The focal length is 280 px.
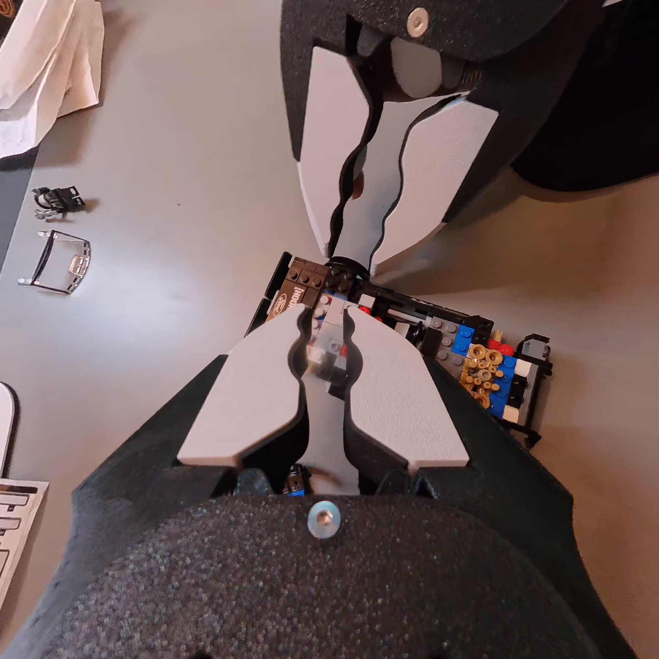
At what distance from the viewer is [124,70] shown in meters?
0.281

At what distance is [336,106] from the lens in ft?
0.357

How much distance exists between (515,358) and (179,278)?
0.230m

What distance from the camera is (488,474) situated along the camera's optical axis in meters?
0.060

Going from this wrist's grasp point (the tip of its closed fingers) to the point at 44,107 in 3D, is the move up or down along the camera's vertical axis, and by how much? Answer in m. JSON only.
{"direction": "up", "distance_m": 0.187}

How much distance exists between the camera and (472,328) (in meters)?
0.149

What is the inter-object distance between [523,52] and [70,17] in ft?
1.347

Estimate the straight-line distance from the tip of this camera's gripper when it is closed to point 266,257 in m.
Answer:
0.090

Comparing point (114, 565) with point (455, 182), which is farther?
point (455, 182)

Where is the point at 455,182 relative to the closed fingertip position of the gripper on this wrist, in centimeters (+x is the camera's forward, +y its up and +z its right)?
(-3.2, 4.9, 5.2)

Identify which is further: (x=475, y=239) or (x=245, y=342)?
(x=475, y=239)

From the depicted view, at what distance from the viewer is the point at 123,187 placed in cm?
24.4

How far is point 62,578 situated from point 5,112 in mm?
427

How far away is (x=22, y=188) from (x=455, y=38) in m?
0.376

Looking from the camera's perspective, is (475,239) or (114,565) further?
(475,239)

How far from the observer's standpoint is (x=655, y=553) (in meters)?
0.136

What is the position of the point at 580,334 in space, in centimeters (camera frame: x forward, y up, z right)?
(16.5, -0.3, 15.0)

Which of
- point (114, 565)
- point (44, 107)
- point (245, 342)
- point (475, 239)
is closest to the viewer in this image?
point (114, 565)

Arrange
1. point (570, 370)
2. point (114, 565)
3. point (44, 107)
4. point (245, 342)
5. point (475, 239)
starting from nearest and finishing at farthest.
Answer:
point (114, 565)
point (245, 342)
point (570, 370)
point (475, 239)
point (44, 107)

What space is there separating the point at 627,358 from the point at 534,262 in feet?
0.242

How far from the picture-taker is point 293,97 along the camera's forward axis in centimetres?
11.2

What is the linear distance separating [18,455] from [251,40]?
40.0 cm

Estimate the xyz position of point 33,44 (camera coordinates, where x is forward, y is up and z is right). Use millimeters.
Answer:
(243, 251, -260)

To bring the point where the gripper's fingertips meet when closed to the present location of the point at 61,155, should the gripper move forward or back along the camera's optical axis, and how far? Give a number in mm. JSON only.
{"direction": "forward", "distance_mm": 121}

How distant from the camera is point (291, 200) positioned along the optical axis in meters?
0.216

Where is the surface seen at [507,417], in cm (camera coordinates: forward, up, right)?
(13.9, -4.4, 8.9)

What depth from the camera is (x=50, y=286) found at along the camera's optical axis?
0.228 meters
